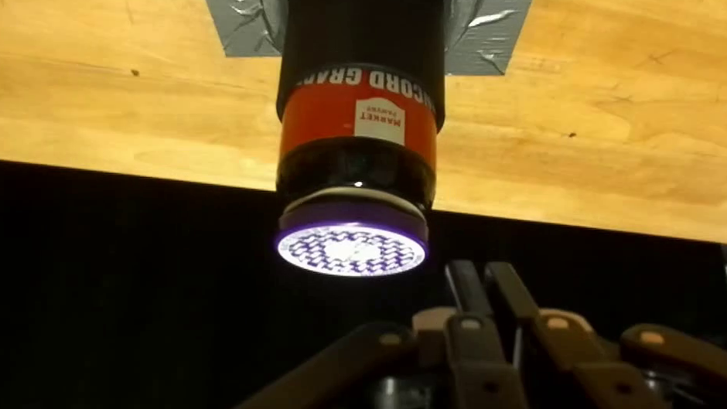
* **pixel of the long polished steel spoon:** long polished steel spoon not visible
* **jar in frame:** 1
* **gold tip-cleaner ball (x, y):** gold tip-cleaner ball not visible
